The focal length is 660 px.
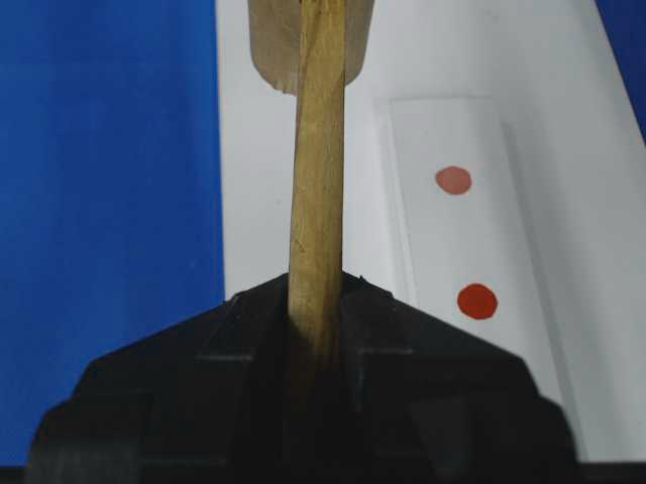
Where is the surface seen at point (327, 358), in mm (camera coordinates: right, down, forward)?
(2, 20, 121)

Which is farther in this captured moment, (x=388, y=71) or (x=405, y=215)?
(x=388, y=71)

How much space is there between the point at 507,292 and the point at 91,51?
25.5cm

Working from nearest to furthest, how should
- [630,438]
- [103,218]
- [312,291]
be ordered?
[312,291]
[630,438]
[103,218]

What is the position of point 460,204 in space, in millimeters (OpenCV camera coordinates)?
(66, -22, 304)

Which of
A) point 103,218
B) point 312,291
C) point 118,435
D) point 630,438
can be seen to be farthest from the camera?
point 103,218

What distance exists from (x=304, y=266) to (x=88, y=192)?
23.1cm

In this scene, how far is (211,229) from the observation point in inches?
12.54

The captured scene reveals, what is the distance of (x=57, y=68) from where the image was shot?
0.36 metres

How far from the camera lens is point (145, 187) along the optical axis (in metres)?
0.33

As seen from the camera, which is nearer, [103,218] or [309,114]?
[309,114]

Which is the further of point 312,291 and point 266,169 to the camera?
point 266,169

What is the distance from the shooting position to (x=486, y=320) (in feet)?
0.92

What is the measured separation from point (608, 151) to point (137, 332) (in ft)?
0.82

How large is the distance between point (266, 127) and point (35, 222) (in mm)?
123

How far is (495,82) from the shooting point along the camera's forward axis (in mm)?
353

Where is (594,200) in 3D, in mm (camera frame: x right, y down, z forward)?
(136, -26, 324)

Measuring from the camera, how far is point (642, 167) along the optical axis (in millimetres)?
332

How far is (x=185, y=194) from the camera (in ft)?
1.07

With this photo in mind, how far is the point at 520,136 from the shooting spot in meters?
0.34

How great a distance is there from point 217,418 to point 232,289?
0.23 metres

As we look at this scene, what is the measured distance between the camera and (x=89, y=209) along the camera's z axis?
0.32 m

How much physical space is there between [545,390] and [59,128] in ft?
0.88
